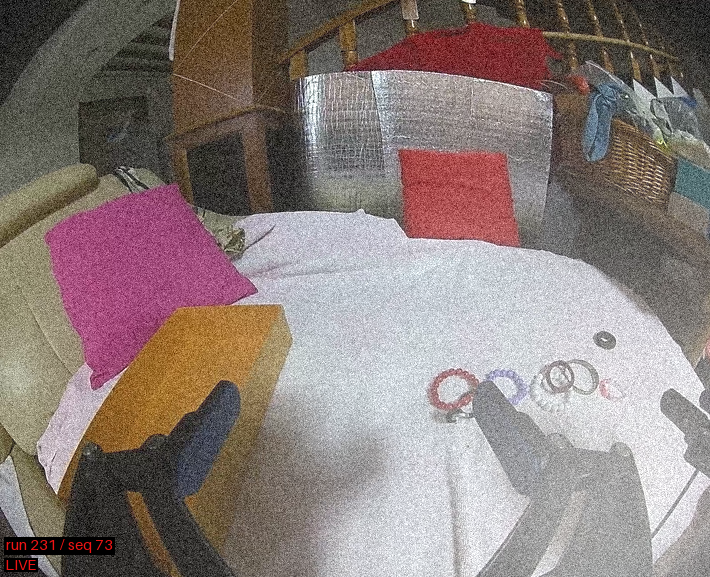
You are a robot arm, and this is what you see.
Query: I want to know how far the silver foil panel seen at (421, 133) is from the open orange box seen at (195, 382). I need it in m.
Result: 1.008 m.
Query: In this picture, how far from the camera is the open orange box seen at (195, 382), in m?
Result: 0.320 m.
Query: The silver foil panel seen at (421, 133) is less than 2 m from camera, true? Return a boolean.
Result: True
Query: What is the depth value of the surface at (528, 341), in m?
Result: 0.347 m.
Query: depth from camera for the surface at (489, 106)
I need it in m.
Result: 0.708 m.
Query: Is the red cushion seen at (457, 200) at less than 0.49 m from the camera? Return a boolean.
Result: False
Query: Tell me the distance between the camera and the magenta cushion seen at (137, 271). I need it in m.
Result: 0.372 m.
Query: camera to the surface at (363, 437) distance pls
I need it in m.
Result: 0.254 m.
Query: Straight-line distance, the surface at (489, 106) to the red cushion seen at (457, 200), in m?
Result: 0.429 m.
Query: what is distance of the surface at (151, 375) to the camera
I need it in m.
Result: 0.304 m.
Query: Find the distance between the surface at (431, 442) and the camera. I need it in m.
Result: 0.243 m.
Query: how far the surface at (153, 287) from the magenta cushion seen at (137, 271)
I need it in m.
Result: 0.047 m.
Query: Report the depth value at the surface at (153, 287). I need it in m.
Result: 0.385 m.
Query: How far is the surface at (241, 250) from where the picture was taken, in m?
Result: 0.608 m.
